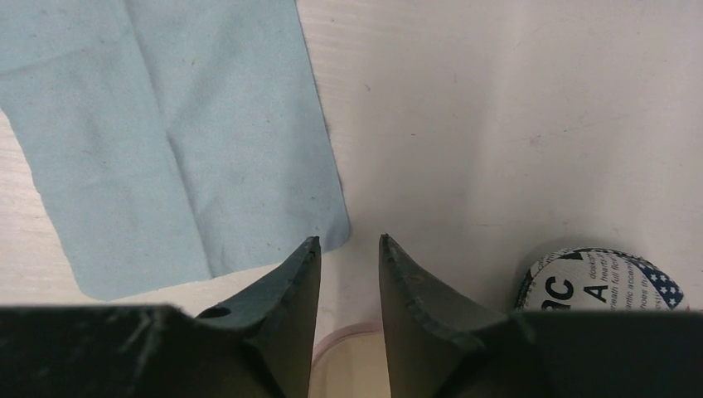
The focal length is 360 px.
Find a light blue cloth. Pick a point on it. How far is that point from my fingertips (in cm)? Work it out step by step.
Where the fingertips would meet: pixel (345, 241), depth ≈ 14.9 cm
Light blue cloth: pixel (159, 103), depth ≈ 15.5 cm
Forward = object depth - fingertip depth = 15.5 - 14.9 = 0.6 cm
Right of the fingertips ≈ -8.1 cm
Down from the fingertips ≈ -5.9 cm
Total distance = √(forward² + right² + down²) = √(0.6² + (-8.1)² + (-5.9)²) = 10.0 cm
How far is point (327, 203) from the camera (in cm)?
16.2
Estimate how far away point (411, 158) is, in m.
0.157
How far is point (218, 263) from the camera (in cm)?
16.8
